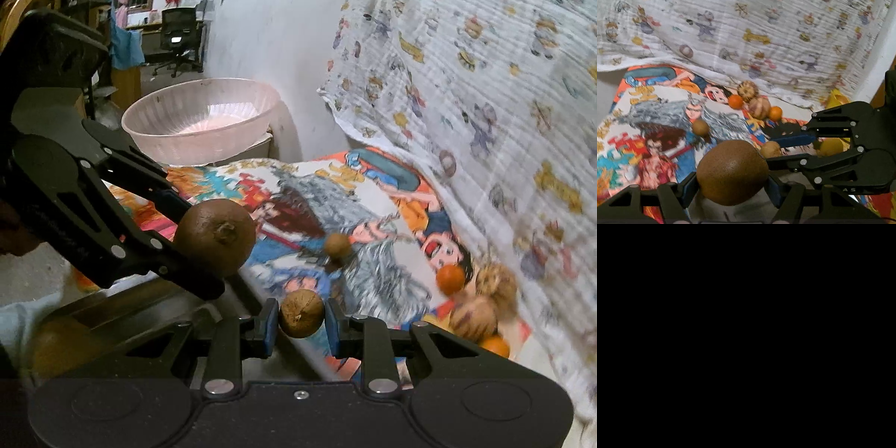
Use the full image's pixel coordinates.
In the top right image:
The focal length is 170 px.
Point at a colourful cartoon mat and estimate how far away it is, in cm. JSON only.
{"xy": [642, 122], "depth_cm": 23.9}
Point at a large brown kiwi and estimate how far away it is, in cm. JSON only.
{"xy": [732, 170], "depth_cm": 12.7}
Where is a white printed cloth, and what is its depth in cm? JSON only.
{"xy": [729, 21], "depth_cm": 32.3}
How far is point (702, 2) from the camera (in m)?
0.284
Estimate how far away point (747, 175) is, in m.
0.128
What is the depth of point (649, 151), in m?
0.206
